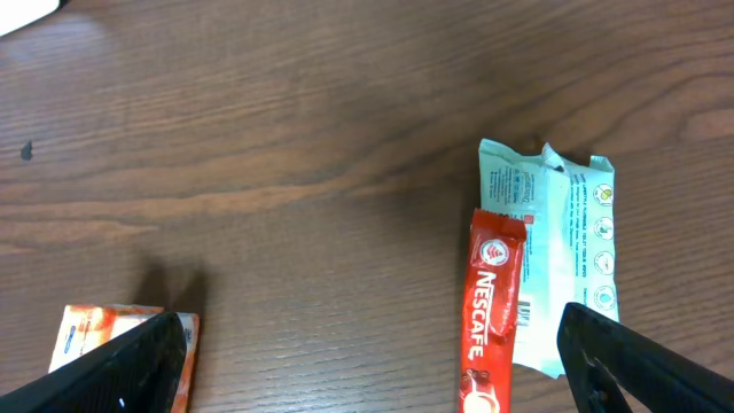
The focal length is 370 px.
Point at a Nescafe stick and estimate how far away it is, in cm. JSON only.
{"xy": [491, 310], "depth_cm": 19.9}
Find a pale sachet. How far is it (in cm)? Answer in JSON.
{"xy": [569, 230], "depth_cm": 20.7}
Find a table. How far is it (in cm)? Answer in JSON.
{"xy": [373, 356], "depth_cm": 22.7}
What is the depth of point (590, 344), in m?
0.079
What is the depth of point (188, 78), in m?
0.296
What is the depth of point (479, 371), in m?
0.197
